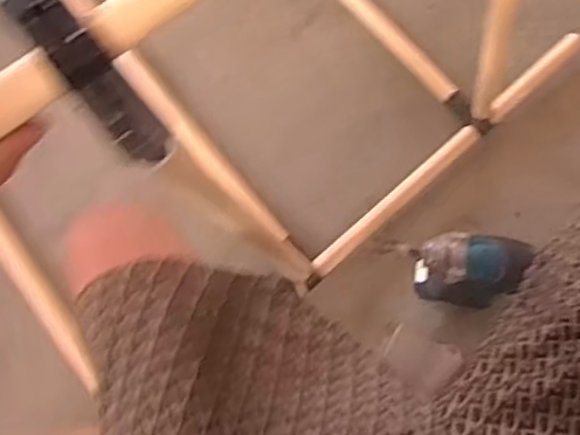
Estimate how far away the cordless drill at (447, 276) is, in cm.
91.4
